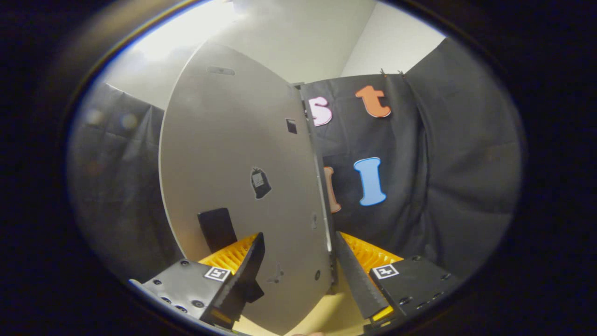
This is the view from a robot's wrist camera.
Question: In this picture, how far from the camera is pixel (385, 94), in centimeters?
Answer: Approximately 73.3cm.

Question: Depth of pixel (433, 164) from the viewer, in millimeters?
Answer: Its depth is about 630mm.

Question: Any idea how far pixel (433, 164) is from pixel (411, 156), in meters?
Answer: The distance is about 0.159m.

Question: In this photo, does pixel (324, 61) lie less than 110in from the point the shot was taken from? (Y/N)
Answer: Y

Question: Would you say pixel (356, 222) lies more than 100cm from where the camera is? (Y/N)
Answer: N

